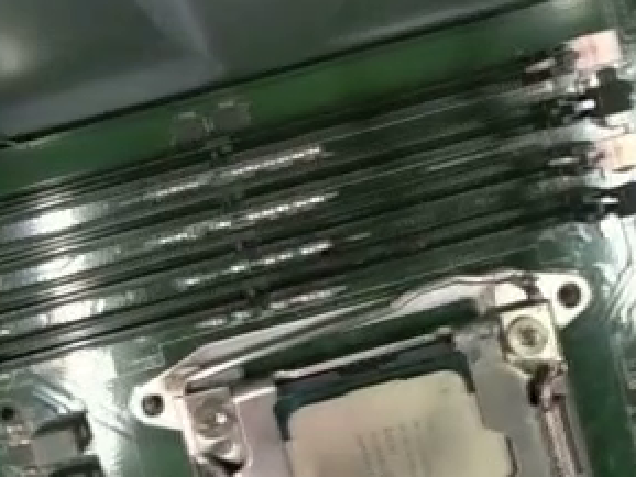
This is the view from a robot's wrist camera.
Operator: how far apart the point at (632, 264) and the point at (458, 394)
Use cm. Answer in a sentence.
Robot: The segment joining the point at (632, 264) and the point at (458, 394) has a length of 4.9 cm.
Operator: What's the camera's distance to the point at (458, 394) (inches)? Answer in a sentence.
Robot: From the lens, the point at (458, 394) is about 7.4 in away.
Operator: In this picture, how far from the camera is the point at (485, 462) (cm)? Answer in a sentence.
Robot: The range from the camera to the point at (485, 462) is 19.0 cm.
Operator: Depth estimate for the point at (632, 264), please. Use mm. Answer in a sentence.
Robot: The depth of the point at (632, 264) is 195 mm.
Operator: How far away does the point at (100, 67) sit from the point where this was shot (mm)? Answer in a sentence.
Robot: The distance between the lens and the point at (100, 67) is 149 mm.
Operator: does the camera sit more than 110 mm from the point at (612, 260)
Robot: Yes
